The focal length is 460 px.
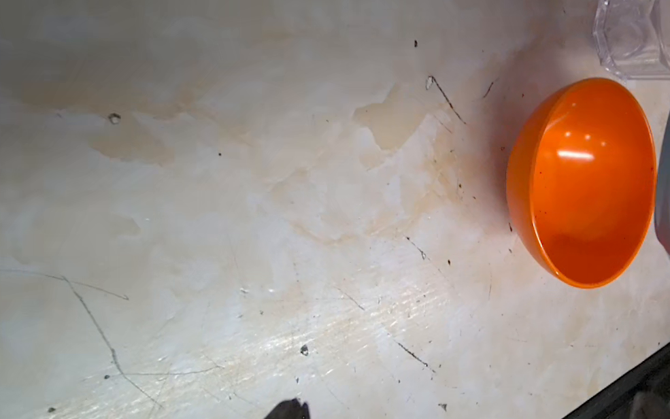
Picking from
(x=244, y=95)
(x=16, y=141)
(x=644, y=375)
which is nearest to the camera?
(x=16, y=141)

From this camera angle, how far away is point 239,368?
0.764ft

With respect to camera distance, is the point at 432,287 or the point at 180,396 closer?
the point at 180,396

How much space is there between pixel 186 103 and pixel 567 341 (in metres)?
0.28

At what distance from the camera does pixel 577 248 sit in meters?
0.27

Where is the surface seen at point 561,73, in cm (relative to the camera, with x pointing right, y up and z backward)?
(15.6, 8.8, -28.3)

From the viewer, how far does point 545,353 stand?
11.97 inches

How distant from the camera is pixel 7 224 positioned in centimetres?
19.9

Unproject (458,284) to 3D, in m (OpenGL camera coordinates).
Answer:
(0.075, -0.042, -0.270)

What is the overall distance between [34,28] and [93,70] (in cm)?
2.0

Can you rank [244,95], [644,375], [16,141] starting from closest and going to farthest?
[16,141] < [244,95] < [644,375]

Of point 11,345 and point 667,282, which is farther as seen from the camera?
point 667,282

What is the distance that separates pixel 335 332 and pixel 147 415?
8.0 centimetres

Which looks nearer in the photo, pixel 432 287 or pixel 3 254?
pixel 3 254

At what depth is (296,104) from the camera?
22.5cm

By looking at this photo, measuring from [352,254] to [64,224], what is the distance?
114mm

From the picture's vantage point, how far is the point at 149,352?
0.22 metres

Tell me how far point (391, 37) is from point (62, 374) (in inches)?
7.48

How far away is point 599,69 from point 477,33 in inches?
4.65

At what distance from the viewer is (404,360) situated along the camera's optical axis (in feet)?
0.86

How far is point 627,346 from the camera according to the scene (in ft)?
1.11

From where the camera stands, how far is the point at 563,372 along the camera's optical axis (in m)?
0.31

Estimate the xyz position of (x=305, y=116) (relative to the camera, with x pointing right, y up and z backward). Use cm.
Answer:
(-1.2, 4.2, -22.8)
